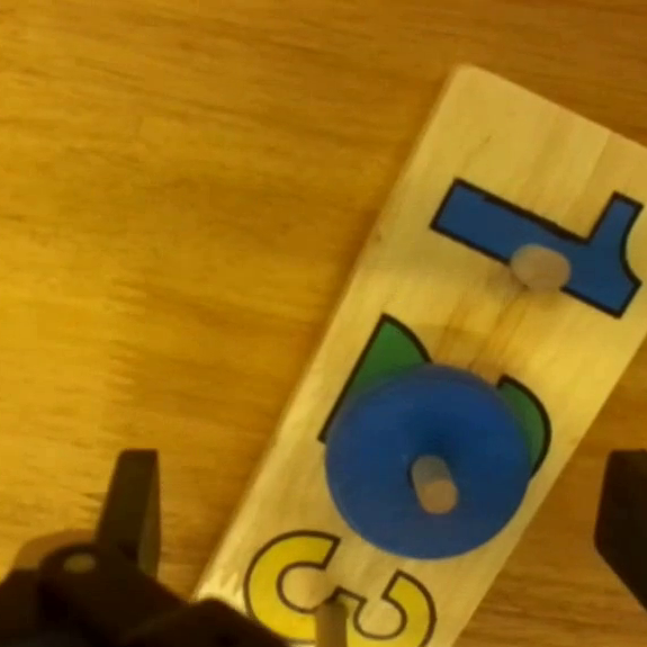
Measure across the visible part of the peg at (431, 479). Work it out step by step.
Physical span: about 1.1 cm
Endpoints: (423, 457), (444, 513)
Span in pixels = sqrt((444 - 423)^2 + (513 - 457)^2) = 60 px
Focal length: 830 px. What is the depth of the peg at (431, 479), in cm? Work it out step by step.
Distance = focal length * physical span / span in pixels = 830 * 1.1 / 60 = 15.2 cm
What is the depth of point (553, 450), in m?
0.170
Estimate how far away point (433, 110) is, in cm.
15.3
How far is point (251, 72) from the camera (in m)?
0.156
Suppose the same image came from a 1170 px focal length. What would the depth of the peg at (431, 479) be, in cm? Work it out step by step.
Distance = focal length * physical span / span in pixels = 1170 * 1.1 / 60 = 21.4 cm
